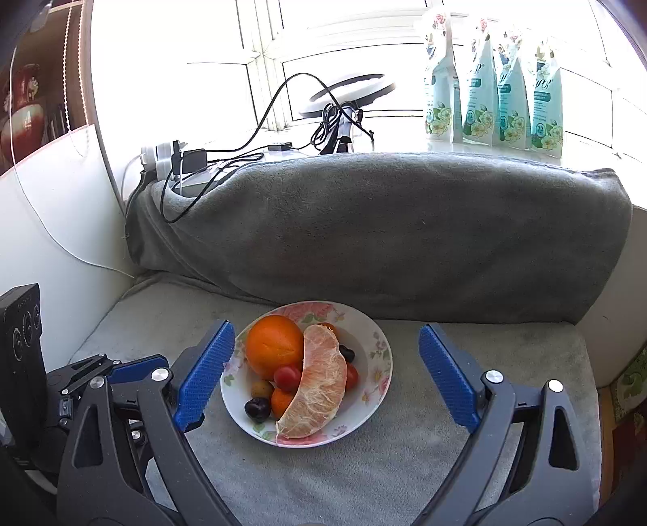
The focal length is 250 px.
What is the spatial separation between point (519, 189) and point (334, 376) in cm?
22.8

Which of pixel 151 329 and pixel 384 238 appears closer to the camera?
pixel 384 238

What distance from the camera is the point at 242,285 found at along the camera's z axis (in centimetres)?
36.5

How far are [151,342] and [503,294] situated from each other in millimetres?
495

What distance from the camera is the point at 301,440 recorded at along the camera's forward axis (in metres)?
0.166

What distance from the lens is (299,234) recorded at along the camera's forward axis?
0.842 feet

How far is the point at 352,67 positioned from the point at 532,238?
94.1 cm

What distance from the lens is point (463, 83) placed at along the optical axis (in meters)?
0.261

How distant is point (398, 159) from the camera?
7.97 inches

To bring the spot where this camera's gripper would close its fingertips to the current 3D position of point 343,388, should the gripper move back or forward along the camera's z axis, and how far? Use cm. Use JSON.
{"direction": "forward", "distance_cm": 5.6}

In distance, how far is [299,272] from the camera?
0.965 ft

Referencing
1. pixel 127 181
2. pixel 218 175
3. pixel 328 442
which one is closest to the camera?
pixel 328 442

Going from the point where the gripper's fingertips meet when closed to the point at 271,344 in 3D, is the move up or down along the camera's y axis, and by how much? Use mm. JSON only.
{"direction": "down", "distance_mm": 46}

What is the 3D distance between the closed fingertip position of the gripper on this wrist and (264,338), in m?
0.118

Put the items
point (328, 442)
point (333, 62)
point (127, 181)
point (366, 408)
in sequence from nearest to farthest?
1. point (328, 442)
2. point (366, 408)
3. point (127, 181)
4. point (333, 62)

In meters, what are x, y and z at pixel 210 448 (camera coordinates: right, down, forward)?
(-0.117, 0.198, 0.178)

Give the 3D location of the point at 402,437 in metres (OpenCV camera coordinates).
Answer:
(0.071, 0.165, 0.173)

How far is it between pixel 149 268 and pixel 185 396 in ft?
1.639

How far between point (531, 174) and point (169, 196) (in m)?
0.418

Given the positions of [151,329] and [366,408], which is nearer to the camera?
[366,408]

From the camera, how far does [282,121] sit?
37.50 inches

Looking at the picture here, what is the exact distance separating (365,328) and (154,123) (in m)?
0.658

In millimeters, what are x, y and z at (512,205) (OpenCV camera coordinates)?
(167, -44, 172)

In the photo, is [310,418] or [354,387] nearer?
[310,418]

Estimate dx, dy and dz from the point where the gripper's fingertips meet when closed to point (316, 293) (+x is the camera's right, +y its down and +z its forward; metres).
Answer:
(-0.012, 0.012, 0.186)

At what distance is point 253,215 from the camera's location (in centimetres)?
26.1

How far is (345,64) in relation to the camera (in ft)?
2.539
